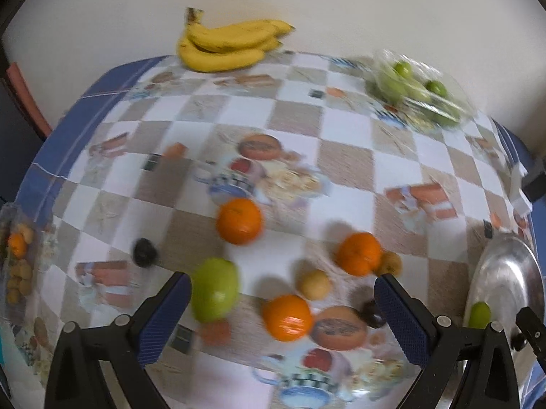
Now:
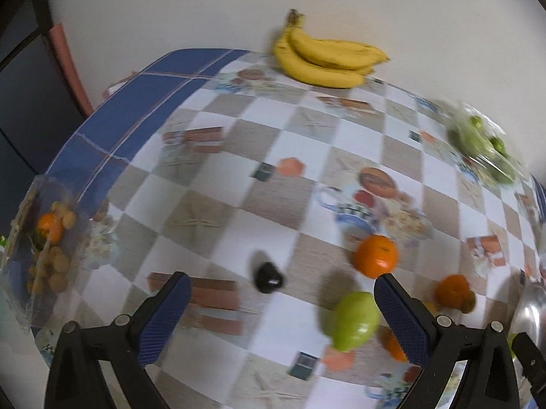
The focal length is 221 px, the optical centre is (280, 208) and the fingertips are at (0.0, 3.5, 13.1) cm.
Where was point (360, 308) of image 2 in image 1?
[213, 275]
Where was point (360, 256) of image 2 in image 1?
[220, 222]
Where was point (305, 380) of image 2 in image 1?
[186, 353]
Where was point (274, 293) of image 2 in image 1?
[152, 267]
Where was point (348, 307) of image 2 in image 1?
[202, 275]
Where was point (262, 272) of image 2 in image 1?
[137, 249]
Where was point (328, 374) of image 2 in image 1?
[206, 348]
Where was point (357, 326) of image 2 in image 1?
[211, 295]
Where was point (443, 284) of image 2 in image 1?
[343, 246]
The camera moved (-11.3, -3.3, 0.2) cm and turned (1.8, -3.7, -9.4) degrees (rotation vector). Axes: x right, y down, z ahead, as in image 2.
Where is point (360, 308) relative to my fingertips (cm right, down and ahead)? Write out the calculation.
Match in image 1: (213, 275)
Lens distortion: too large to triangulate
Depth by eye ≈ 14.9 cm
Right of the camera ≈ 6.1 cm
Down from the camera ≈ 7.6 cm
Offset = (right, down, depth) - fingertips = (6.1, 7.6, 14.9) - (0.0, 3.5, 13.1) = (6.1, 4.1, 1.8) cm
Would closing now pinch that exact spot? no
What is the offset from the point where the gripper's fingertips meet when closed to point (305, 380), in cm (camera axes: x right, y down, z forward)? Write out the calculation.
Match in image 1: (186, 353)
Lens distortion: too large to triangulate
Depth by eye ≈ 14.8 cm
Right of the camera ≈ 2.2 cm
Down from the camera ≈ 14.9 cm
Offset = (right, down, depth) - fingertips = (2.2, 14.9, 14.8) - (0.0, 3.5, 13.1) = (2.2, 11.4, 1.7) cm
Would closing now pinch that exact spot? no
